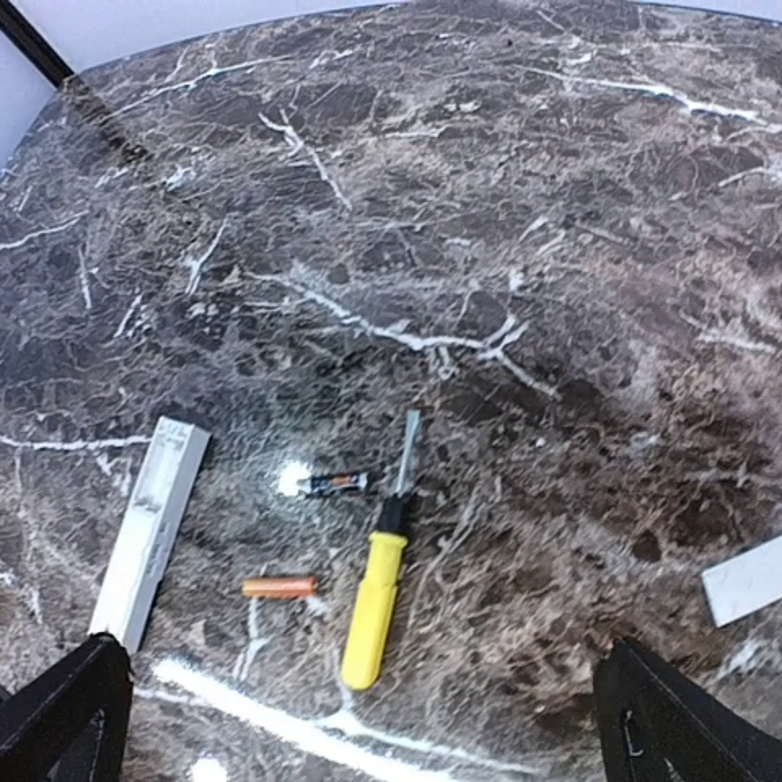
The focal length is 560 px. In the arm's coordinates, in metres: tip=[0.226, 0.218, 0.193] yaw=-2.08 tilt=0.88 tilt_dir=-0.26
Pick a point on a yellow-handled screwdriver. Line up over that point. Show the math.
Yellow-handled screwdriver: pixel (377, 590)
Where the gripper would land: (476, 634)
Offset right in the picture ≈ -0.047 m
Offset up in the picture ≈ 0.024 m
Picture right, in the arm's axes = (cos(yaw), sin(yaw)) = (cos(-2.08), sin(-2.08)) = (-0.487, -0.873)
Picture up, in the arm's axes = (-sin(yaw), cos(yaw)) = (0.873, -0.487)
Move = offset right × picture right + offset up × picture up = -0.047 × (-0.487, -0.873) + 0.024 × (0.873, -0.487) = (0.044, 0.029) m
Target = tip + move = (0.226, 0.218) + (0.044, 0.029) = (0.270, 0.247) m
Length of the move = √(0.044² + 0.029²) = 0.053 m
Lined up to begin with (within 0.02 m)? 0.053 ≥ 0.02, so no
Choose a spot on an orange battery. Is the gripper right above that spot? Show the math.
Orange battery: pixel (284, 587)
Where the gripper would land: (476, 634)
Offset right in the picture ≈ -0.101 m
Offset up in the picture ≈ 0.026 m
Picture right, in the arm's axes = (cos(yaw), sin(yaw)) = (cos(-2.08), sin(-2.08)) = (-0.487, -0.873)
Picture up, in the arm's axes = (-sin(yaw), cos(yaw)) = (0.873, -0.487)
Move = offset right × picture right + offset up × picture up = -0.101 × (-0.487, -0.873) + 0.026 × (0.873, -0.487) = (0.072, 0.076) m
Target = tip + move = (0.226, 0.218) + (0.072, 0.076) = (0.298, 0.294) m
Length of the move = √(0.072² + 0.076²) = 0.105 m
Lined up (within 0.02 m)? 0.105 ≥ 0.02, so no
